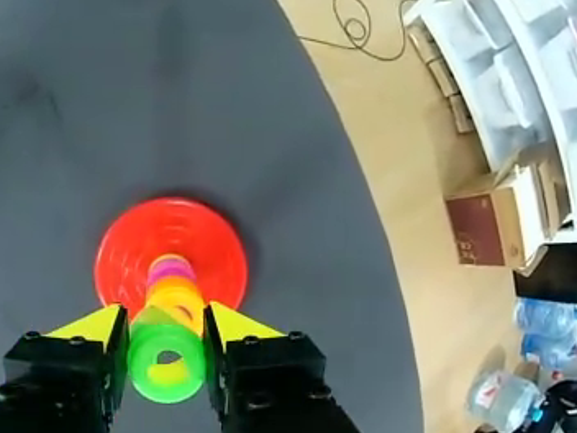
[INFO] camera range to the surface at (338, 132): 44.0 centimetres
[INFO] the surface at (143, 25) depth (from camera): 36.7 centimetres
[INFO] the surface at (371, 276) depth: 45.2 centimetres
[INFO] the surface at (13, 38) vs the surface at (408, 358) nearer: the surface at (13, 38)
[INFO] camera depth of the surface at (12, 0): 30.5 centimetres
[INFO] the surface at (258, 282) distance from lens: 40.6 centimetres
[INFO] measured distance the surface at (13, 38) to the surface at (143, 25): 18.9 centimetres
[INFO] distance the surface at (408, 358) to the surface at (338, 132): 34.2 centimetres
